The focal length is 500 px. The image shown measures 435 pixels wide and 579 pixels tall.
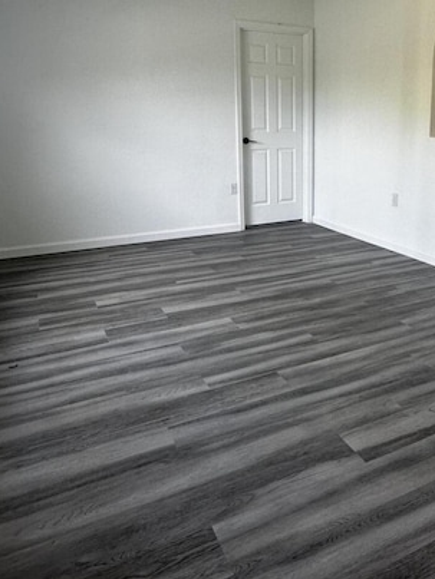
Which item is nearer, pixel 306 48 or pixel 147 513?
pixel 147 513

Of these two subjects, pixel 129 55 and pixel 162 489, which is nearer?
pixel 162 489

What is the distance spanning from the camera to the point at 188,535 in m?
1.73

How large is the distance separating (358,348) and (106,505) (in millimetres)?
1453

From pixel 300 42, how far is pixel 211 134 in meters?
1.45

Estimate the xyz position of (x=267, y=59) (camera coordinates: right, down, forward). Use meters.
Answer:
(0.54, -2.49, 5.07)

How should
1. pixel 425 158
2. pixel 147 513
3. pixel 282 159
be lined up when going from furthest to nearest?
pixel 282 159, pixel 425 158, pixel 147 513

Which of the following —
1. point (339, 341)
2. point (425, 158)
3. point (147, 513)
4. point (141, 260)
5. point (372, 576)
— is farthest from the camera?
point (141, 260)

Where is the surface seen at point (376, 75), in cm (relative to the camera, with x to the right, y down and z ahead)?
(148, -201, 426)

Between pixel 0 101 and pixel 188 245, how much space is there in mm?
2071

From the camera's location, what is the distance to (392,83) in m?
4.08

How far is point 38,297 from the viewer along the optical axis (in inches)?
154

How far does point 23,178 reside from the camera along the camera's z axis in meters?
4.82

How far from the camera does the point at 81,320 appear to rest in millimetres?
3426

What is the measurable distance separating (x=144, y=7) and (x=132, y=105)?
920mm

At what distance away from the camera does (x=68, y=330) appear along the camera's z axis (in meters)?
3.29

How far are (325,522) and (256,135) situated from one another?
14.2 feet

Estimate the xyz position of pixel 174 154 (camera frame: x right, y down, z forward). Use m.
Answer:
(-0.40, -1.40, 5.06)

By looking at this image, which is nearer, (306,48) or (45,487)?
(45,487)

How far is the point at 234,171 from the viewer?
5.27 meters

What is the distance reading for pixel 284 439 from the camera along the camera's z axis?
6.89ft

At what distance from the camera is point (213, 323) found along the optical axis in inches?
127

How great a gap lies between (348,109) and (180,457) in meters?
3.93
